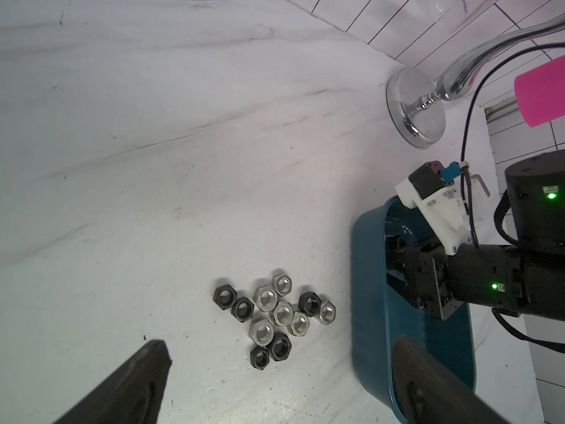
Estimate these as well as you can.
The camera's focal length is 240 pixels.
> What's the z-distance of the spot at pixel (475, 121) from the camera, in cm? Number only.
60.7
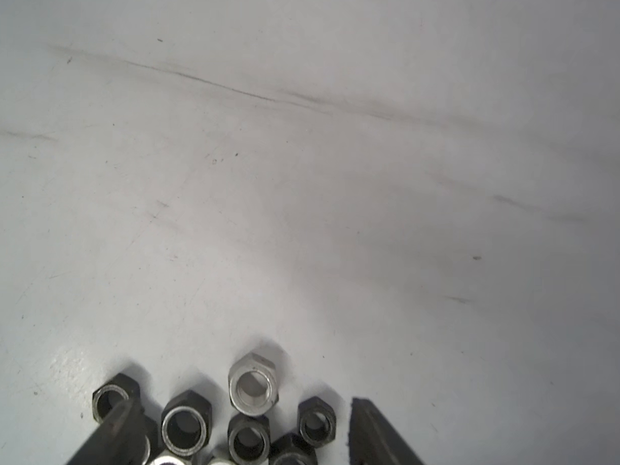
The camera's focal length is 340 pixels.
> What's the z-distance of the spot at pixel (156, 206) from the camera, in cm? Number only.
17.2
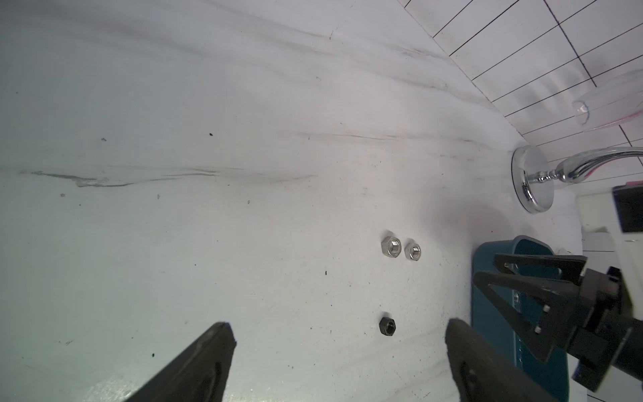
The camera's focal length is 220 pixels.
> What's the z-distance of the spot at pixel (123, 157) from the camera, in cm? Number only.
18.3
